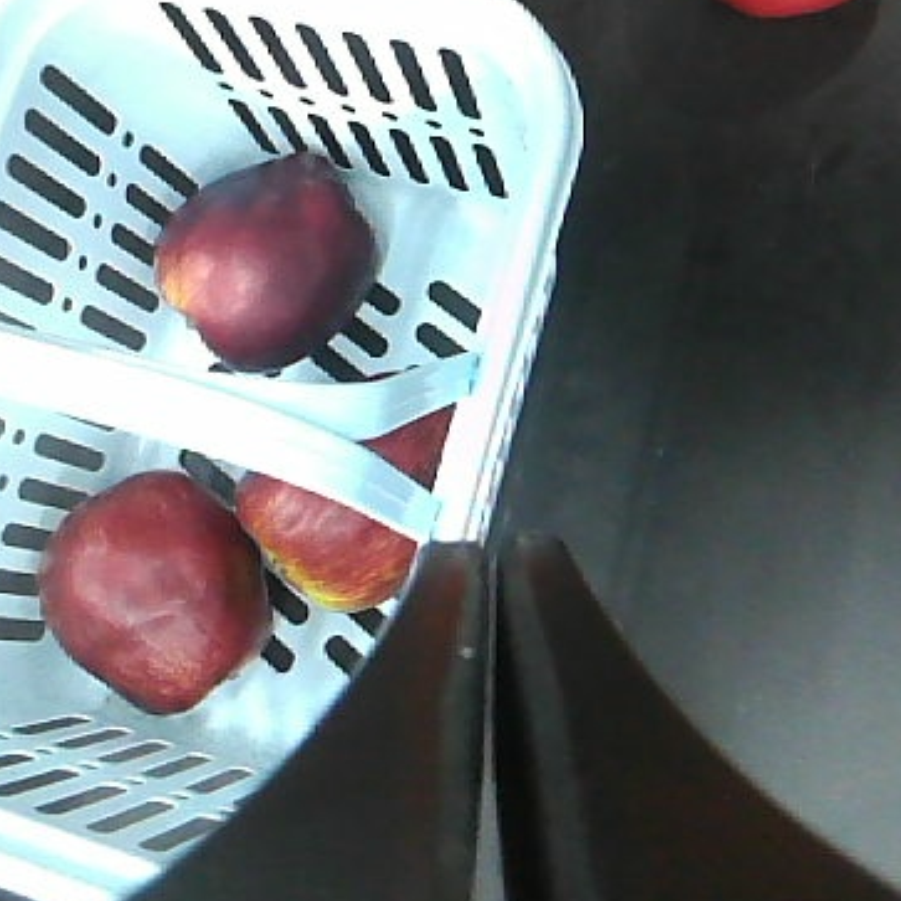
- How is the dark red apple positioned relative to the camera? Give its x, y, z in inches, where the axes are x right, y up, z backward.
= -4.5, -3.5, -16.7
